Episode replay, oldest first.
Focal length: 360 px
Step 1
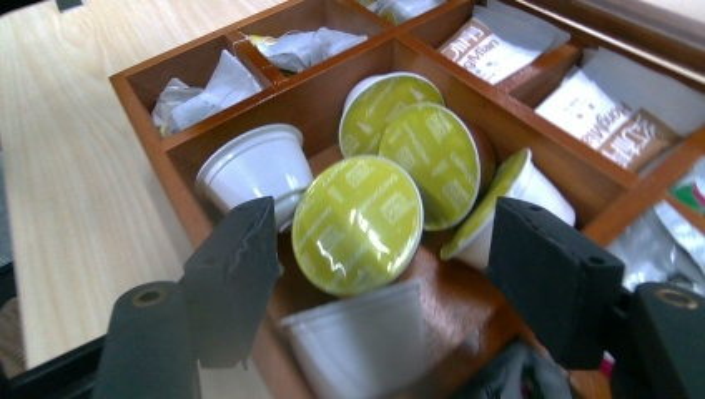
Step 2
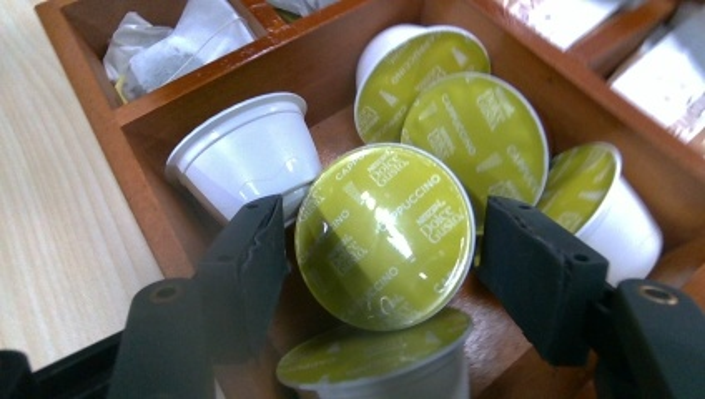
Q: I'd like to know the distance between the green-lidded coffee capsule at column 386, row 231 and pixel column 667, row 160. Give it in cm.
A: Approximately 8.0 cm
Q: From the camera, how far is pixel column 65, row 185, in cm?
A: Approximately 15.6 cm
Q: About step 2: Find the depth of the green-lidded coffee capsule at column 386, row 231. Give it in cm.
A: Approximately 10.0 cm
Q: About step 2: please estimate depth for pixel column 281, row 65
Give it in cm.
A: Approximately 12.5 cm
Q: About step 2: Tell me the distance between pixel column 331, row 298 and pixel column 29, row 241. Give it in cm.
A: Approximately 13.3 cm
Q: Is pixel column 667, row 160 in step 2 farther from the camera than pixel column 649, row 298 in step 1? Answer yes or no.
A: Yes
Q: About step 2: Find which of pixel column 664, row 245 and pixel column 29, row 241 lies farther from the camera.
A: Pixel column 29, row 241
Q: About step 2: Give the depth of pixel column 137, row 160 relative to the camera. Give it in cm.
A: Approximately 9.9 cm
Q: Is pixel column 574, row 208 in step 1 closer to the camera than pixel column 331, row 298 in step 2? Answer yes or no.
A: No
